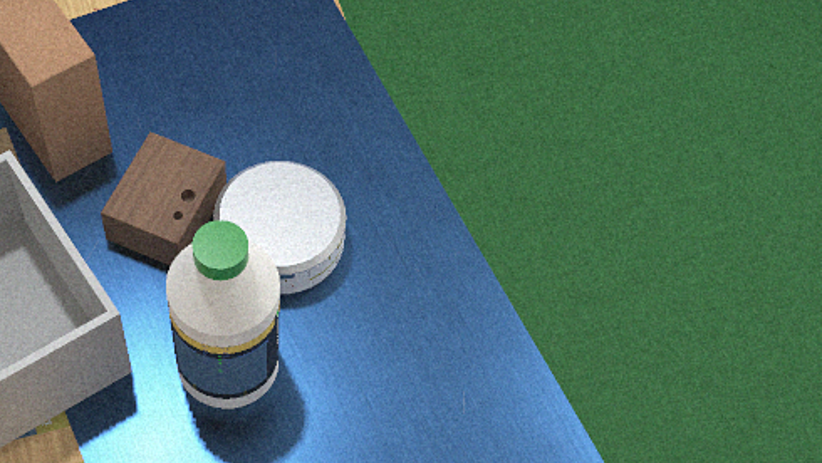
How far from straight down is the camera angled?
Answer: about 31 degrees
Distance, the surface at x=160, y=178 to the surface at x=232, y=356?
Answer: about 160 millimeters
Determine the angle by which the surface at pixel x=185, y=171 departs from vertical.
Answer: about 90 degrees
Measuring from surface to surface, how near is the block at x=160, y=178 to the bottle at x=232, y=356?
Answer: about 41 millimeters
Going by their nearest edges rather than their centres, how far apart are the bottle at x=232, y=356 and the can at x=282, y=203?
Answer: about 19 millimeters
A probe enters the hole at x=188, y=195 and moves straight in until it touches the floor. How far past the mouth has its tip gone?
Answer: about 8 millimeters
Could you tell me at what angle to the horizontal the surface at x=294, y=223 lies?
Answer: about 0 degrees
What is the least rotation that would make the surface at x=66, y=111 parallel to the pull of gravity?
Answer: about 0 degrees
